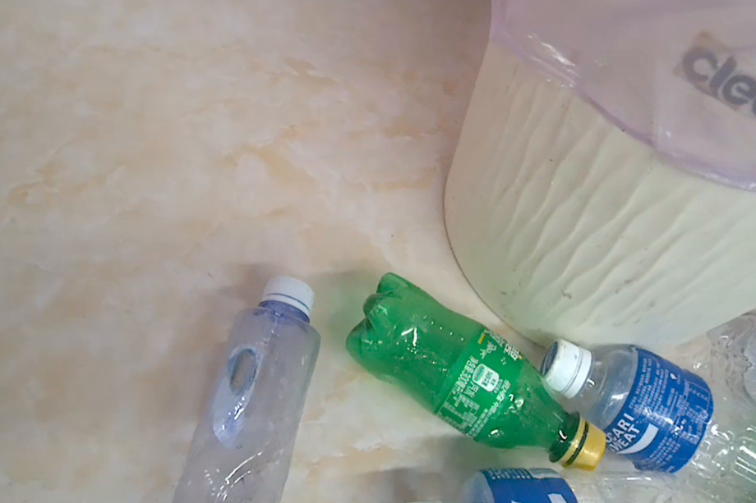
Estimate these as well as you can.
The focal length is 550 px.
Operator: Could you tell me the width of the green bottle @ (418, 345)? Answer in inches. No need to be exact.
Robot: 2
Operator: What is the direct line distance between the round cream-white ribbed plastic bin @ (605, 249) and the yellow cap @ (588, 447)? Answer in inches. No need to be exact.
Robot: 4
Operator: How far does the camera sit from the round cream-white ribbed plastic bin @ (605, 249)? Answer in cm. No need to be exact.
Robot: 28
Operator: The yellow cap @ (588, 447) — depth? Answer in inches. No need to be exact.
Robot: 13
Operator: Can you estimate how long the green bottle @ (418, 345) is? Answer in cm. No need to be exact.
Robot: 16
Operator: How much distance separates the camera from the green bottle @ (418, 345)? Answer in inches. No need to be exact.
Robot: 13
